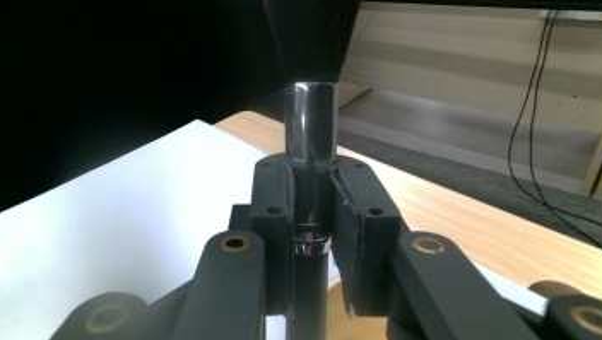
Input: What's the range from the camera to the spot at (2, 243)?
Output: 41.9cm
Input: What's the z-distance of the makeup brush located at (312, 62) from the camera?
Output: 7.8cm
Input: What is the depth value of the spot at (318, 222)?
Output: 9.4cm
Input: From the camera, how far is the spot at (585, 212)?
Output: 132.0cm
